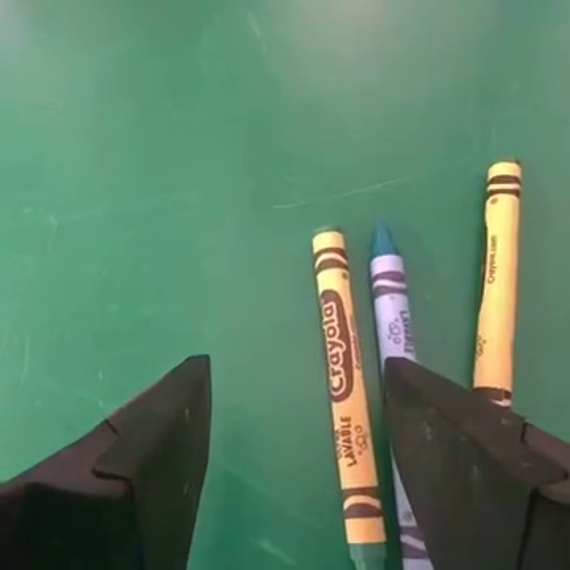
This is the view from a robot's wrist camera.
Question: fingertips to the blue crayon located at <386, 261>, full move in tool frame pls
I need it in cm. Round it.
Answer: 2 centimeters right, 2 centimeters up, 3 centimeters forward

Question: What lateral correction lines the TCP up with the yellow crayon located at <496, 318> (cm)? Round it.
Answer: 5 centimeters right

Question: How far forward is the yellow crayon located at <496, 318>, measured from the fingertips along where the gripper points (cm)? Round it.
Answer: 2 centimeters

